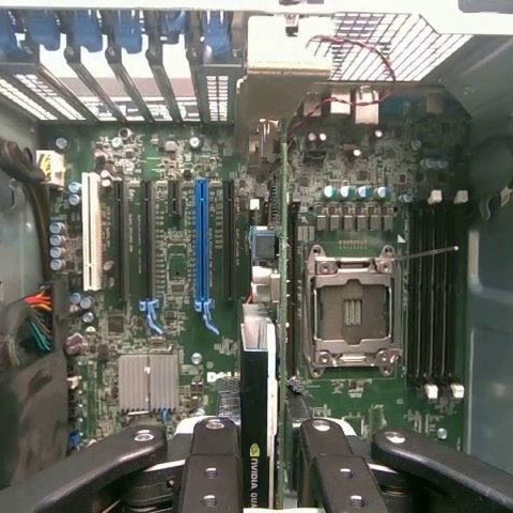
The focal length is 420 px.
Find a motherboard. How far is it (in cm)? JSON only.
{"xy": [167, 227], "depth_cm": 32.1}
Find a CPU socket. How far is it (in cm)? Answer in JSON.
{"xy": [352, 294], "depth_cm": 32.5}
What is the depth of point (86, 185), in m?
0.306
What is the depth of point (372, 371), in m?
0.330
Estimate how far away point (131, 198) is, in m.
0.319
